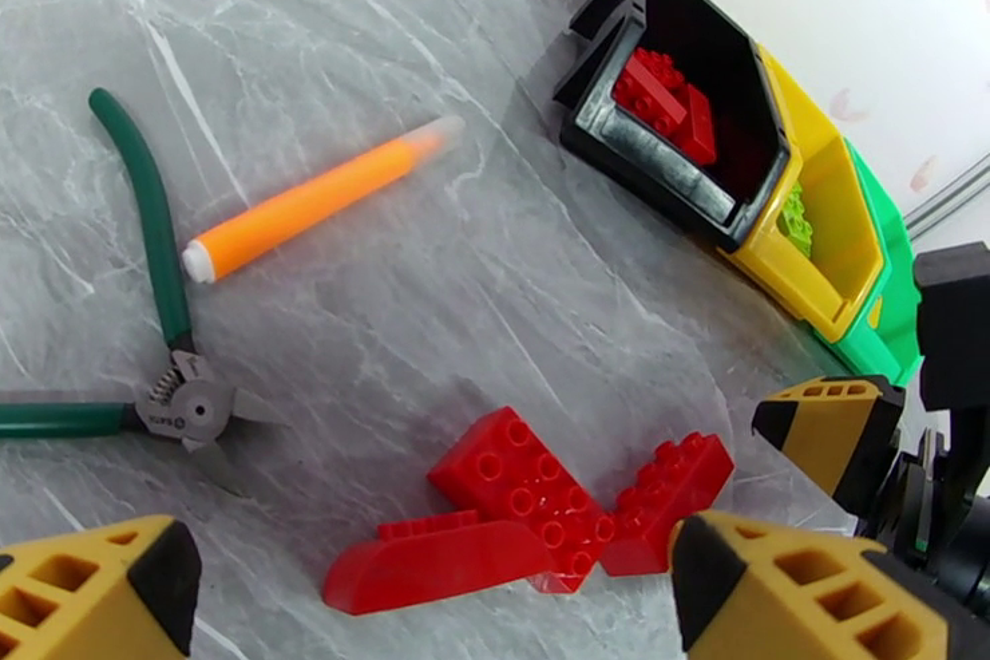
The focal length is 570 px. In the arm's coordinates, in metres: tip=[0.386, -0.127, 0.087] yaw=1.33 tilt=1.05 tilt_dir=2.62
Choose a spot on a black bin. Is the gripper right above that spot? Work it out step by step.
Black bin: pixel (669, 172)
Spot straight below the gripper: (354, 553)
Offset right in the picture: about 0.147 m
Offset up in the picture: about 0.170 m
Picture right, in the arm's axes = (cos(yaw), sin(yaw)) = (cos(1.33), sin(1.33)) = (0.238, 0.971)
Picture up, in the arm's axes = (-sin(yaw), cos(yaw)) = (-0.971, 0.238)
Move = offset right * picture right + offset up * picture up = 0.147 * (0.238, 0.971) + 0.170 * (-0.971, 0.238) = (-0.130, 0.183) m
New position = tip + move = (0.386, -0.127) + (-0.130, 0.183) = (0.256, 0.056) m
Length of the move = sqrt((-0.130)^2 + 0.183^2) = 0.224 m
Lined up (within 0.02 m)? 0.224 >= 0.02, so no
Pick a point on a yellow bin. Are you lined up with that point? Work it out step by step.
Yellow bin: pixel (856, 245)
Spot straight below the gripper: (354, 553)
Offset right in the picture: about 0.327 m
Offset up in the picture: about 0.164 m
Picture right, in the arm's axes = (cos(yaw), sin(yaw)) = (cos(1.33), sin(1.33)) = (0.238, 0.971)
Picture up, in the arm's axes = (-sin(yaw), cos(yaw)) = (-0.971, 0.238)
Move = offset right * picture right + offset up * picture up = 0.327 * (0.238, 0.971) + 0.164 * (-0.971, 0.238) = (-0.081, 0.357) m
New position = tip + move = (0.386, -0.127) + (-0.081, 0.357) = (0.305, 0.230) m
Length of the move = sqrt((-0.081)^2 + 0.357^2) = 0.366 m
Lined up (within 0.02 m)? 0.366 >= 0.02, so no
